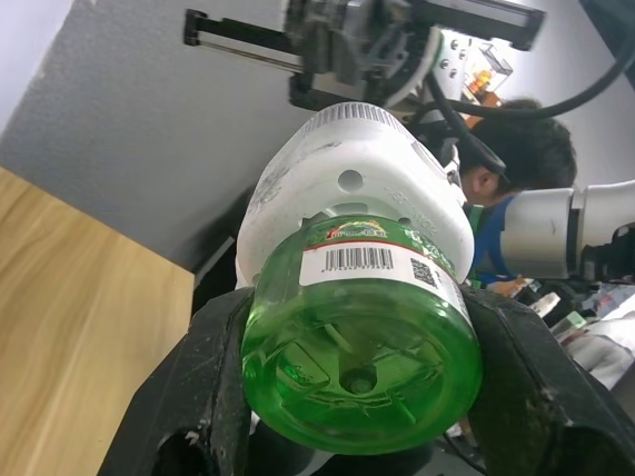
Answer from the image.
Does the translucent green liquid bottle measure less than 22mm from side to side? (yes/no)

no

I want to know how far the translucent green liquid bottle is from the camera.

78mm

